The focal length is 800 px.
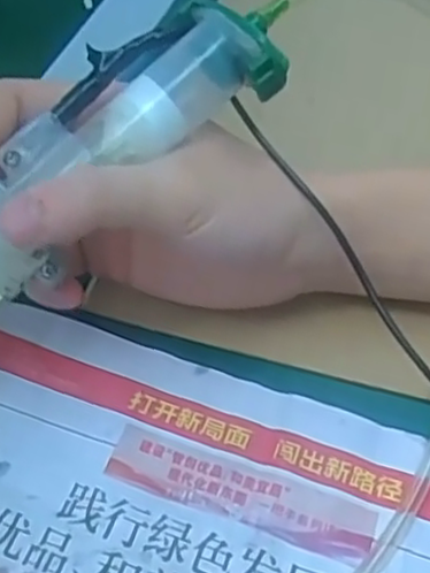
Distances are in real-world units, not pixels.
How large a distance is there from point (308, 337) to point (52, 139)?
0.437ft

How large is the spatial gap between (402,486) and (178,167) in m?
0.142

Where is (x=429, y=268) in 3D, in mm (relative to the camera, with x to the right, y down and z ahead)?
(84, -7, 317)

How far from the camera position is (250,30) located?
10.49 inches

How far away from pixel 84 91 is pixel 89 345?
104 millimetres

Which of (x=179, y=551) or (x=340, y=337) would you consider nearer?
(x=179, y=551)

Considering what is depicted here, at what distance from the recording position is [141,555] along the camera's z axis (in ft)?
0.889

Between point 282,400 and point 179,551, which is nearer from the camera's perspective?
point 179,551

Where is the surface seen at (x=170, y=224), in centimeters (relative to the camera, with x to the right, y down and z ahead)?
(-1.5, -2.0, 26.8)

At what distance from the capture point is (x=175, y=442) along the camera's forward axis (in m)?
0.301

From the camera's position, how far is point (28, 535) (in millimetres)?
272

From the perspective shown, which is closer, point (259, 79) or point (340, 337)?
point (259, 79)

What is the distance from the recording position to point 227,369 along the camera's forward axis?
1.062ft

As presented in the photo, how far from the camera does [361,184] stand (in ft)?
1.033

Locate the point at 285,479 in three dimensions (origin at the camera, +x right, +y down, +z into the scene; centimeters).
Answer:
(2.6, 7.1, 29.2)

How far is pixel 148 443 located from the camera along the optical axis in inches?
11.81

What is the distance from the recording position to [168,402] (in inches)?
12.28

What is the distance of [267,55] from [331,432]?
14.0cm

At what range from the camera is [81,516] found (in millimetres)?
278

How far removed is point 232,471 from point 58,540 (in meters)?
0.068

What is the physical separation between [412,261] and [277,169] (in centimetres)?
6.6
